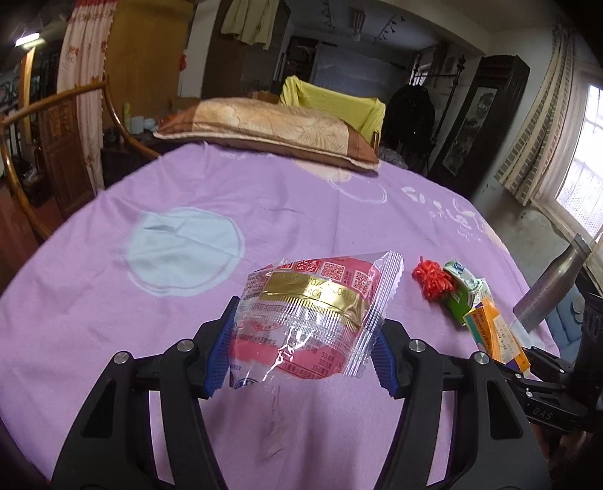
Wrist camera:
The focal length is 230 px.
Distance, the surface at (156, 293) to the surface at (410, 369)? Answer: 220 millimetres
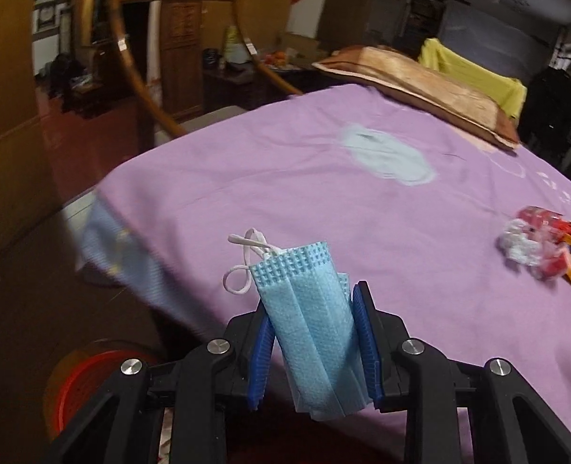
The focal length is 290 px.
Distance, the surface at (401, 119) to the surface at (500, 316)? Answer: 464 millimetres
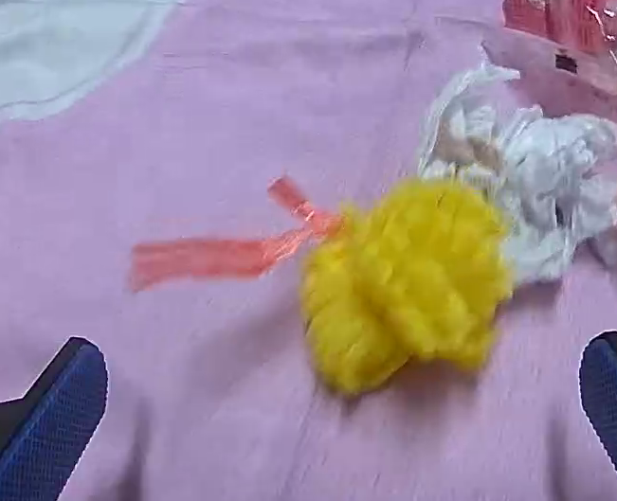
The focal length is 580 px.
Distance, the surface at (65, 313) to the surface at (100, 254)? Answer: 22 millimetres
